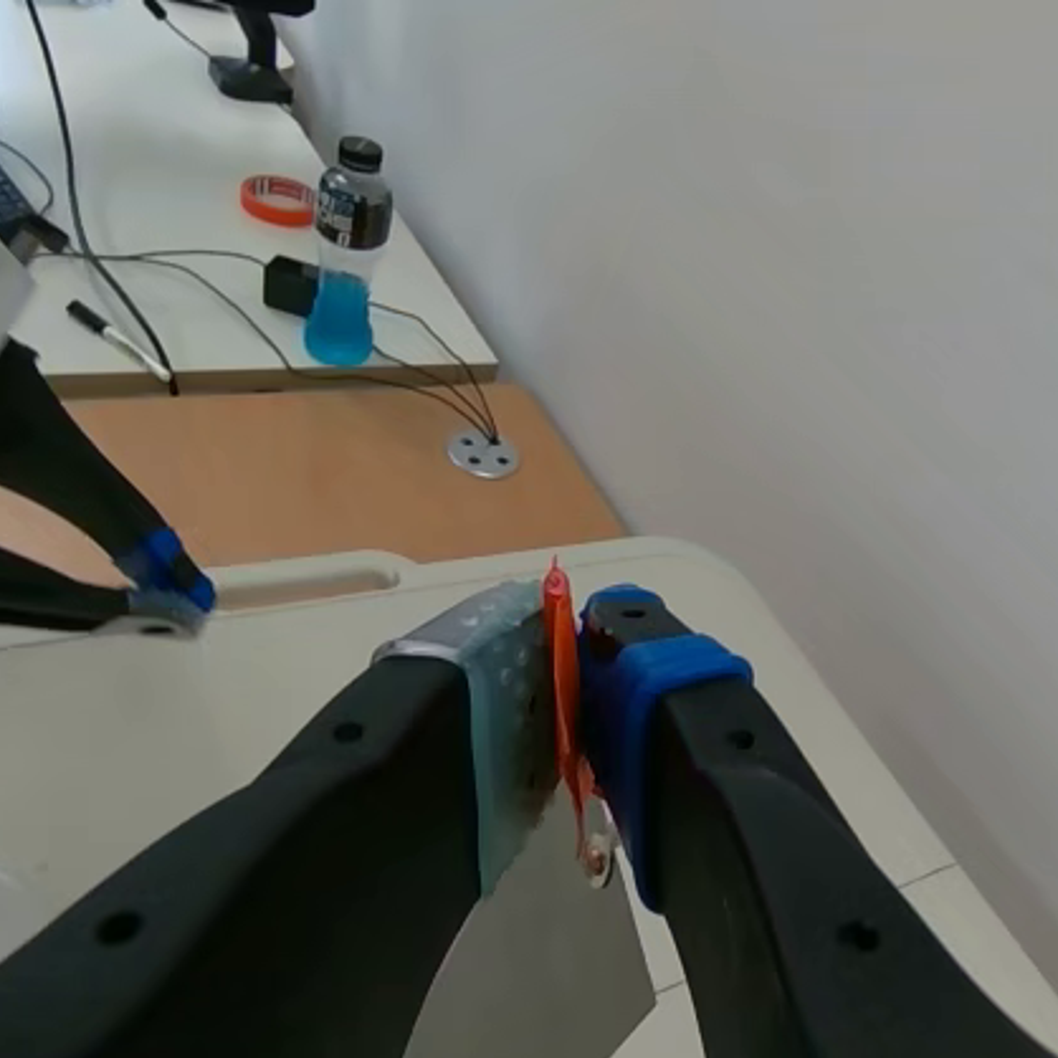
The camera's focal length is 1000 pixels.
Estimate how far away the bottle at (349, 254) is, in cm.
98.3
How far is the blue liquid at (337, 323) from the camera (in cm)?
98.9
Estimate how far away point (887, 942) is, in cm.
6.5
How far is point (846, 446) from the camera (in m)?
0.74
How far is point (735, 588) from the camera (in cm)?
63.2
